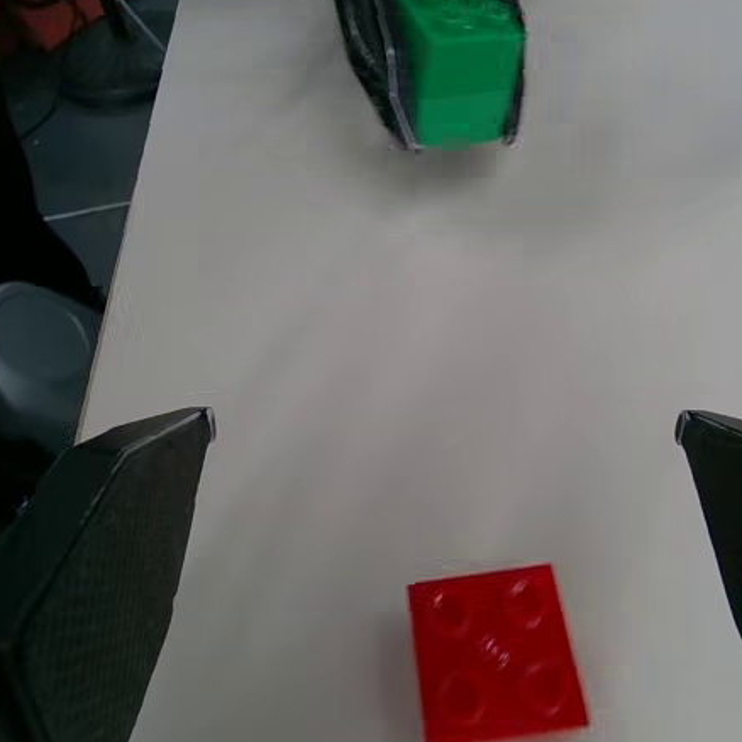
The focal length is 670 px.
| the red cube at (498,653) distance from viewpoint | 12.7 cm |
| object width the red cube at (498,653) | 3.0 cm |
